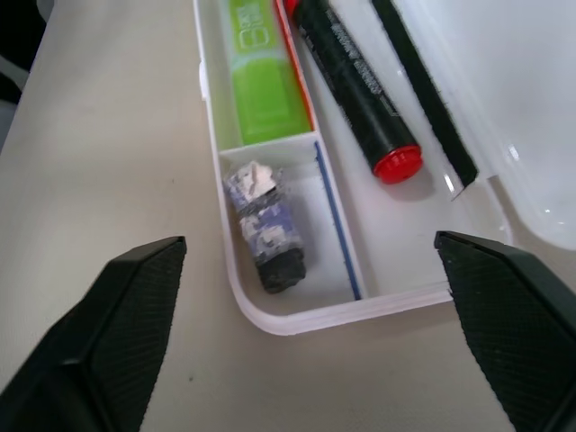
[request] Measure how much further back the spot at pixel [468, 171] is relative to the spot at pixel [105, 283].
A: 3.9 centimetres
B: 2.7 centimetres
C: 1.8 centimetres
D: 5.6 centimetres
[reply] D
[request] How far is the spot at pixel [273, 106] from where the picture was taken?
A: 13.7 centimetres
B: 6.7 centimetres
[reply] A
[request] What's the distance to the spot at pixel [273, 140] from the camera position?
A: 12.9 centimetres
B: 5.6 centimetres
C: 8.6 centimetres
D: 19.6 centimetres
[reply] A
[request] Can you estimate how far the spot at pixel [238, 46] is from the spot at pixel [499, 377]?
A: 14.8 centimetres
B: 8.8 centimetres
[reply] A
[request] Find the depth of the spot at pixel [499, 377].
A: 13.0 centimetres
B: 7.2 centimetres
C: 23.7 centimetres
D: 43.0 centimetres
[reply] B
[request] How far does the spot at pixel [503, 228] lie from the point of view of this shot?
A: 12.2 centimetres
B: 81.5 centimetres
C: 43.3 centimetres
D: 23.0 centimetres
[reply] A
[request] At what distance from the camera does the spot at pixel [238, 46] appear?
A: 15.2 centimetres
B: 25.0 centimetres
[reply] A
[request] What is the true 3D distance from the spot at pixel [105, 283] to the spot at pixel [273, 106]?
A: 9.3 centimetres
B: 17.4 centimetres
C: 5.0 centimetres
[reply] A
